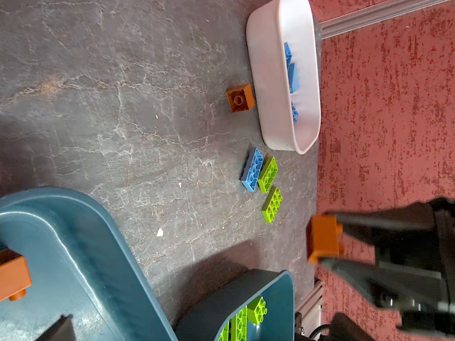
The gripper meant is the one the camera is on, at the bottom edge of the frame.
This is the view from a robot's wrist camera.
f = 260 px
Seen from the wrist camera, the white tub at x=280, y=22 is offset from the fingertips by 0.119 m to the right.
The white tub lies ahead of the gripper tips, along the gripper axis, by 0.370 m.
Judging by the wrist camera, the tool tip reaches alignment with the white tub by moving up.
